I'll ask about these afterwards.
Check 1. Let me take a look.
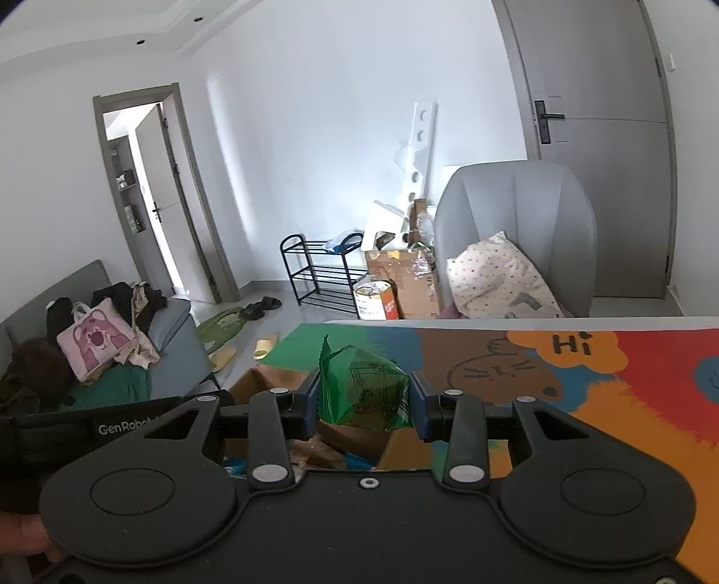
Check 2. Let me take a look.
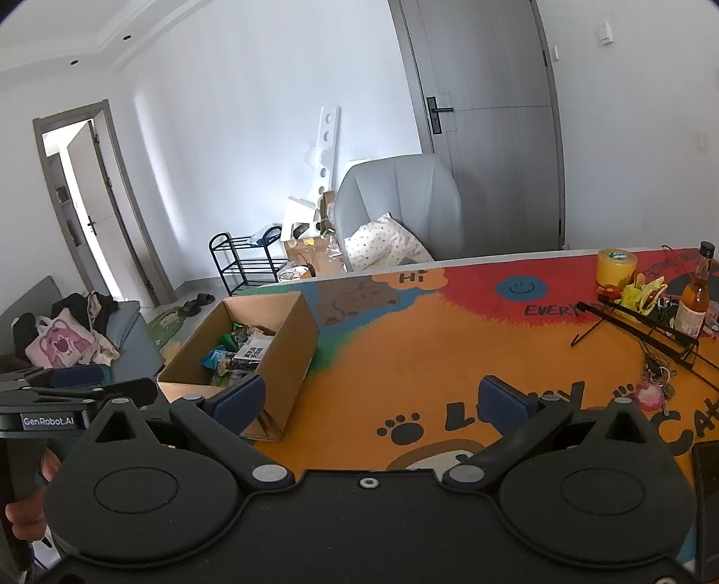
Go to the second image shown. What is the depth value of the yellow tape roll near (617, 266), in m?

approximately 0.46 meters

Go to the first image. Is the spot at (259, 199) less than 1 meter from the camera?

nope

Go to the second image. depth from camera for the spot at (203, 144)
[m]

approximately 2.17 meters

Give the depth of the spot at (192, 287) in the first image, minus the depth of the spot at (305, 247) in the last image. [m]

1.01 meters

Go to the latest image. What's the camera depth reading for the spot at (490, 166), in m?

approximately 1.87 meters

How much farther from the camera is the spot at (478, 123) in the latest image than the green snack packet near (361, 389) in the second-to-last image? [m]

1.61 meters

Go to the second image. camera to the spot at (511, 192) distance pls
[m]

approximately 1.91 meters

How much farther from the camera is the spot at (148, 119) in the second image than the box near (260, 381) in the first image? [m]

1.82 meters

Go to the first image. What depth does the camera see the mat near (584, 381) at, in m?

approximately 0.31 meters

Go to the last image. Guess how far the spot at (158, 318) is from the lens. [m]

approximately 2.56 meters

